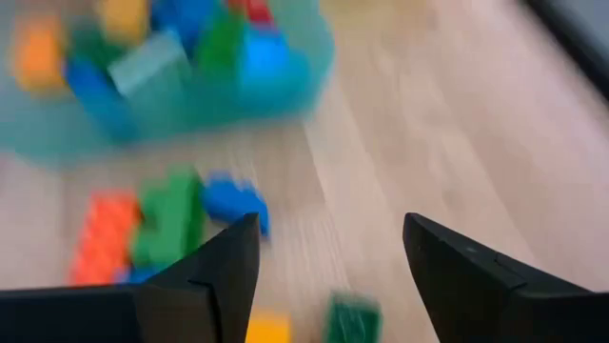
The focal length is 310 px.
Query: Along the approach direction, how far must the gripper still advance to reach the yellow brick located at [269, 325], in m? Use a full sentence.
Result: The gripper's remaining advance to be level with the yellow brick located at [269, 325] is 0.03 m.
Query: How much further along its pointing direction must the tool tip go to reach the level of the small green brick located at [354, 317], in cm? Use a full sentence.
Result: Projected onto the approach axis, the distance from the fingertips to the small green brick located at [354, 317] comes to 4 cm.
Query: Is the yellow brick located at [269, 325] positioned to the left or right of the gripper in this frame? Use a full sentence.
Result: To grasp the yellow brick located at [269, 325], the jaws have to slide left.
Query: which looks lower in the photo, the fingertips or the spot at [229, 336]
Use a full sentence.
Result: The spot at [229, 336] is lower in the photo.
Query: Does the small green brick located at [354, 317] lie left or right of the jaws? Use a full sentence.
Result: The small green brick located at [354, 317] is positioned to the gripper's right.
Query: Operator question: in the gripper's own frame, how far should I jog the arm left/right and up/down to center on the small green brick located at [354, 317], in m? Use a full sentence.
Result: Aligning the claw with the small green brick located at [354, 317] in gripper coordinates takes 0.02 m right and 0.08 m down.
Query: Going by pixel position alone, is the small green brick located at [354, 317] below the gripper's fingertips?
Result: Yes.
